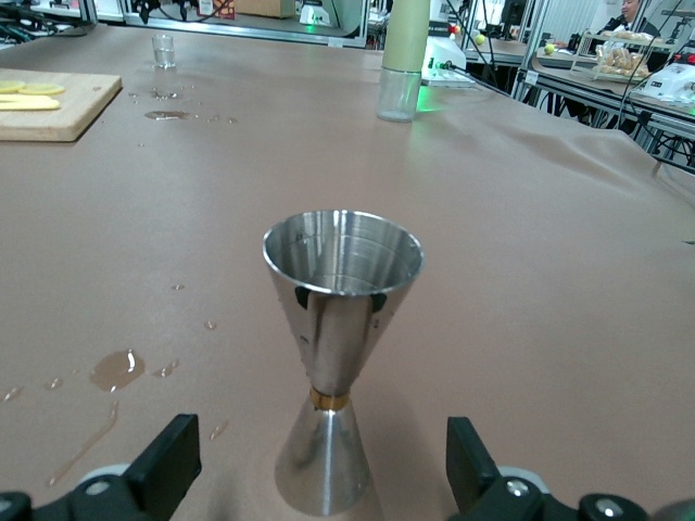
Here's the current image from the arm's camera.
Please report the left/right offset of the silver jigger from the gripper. 9 millimeters right
